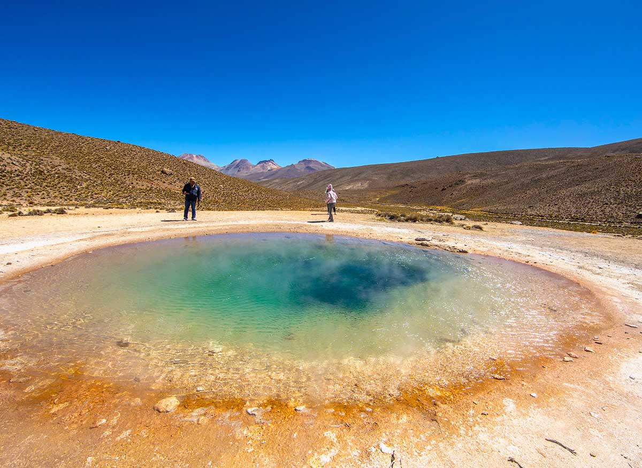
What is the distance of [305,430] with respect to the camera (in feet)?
9.71

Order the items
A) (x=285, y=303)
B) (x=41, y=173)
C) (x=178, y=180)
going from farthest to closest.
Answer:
(x=178, y=180), (x=41, y=173), (x=285, y=303)

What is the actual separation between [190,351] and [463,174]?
69.1 m

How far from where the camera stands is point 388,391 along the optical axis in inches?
142

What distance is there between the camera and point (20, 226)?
13.5 meters

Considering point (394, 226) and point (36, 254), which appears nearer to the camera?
point (36, 254)

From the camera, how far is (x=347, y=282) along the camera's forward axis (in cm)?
784

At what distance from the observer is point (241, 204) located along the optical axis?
3403 centimetres

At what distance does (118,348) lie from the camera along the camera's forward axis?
441cm

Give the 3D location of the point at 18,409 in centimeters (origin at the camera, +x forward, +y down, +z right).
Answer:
(310, 183, -315)

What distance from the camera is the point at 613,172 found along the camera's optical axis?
30.4 meters

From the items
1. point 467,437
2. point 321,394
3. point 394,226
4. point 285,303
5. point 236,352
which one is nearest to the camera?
point 467,437

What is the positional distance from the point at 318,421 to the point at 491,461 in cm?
159

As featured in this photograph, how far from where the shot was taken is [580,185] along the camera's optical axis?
31578 mm

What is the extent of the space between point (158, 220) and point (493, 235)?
1855 cm

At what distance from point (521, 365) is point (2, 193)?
35.9 meters

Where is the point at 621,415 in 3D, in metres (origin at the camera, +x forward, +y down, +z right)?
(3.10, 1.89, 3.12)

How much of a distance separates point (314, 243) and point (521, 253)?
7.83m

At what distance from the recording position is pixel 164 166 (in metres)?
44.5

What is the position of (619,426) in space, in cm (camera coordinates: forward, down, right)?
(296, 191, 296)

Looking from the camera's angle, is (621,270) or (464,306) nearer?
(464,306)

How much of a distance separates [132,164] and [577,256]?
47.1 m

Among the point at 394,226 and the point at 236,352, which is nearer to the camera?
the point at 236,352
